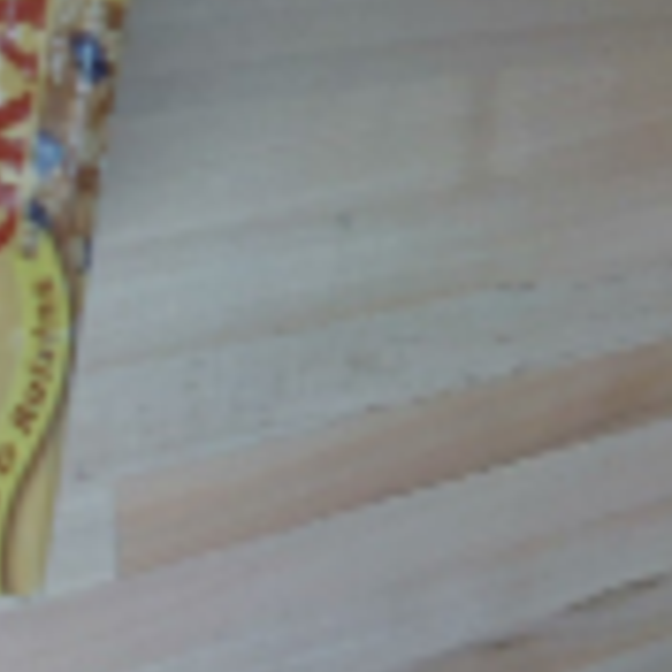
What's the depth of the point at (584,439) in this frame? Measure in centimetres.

The point at (584,439) sits about 47.6 cm away.

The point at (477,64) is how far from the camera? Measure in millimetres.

I'd estimate 390 mm.

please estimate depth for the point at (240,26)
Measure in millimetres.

Looks like 352 mm.

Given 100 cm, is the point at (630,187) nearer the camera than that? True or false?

true

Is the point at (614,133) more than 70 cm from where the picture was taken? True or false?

false

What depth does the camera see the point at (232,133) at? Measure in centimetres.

That's 36.3 cm.

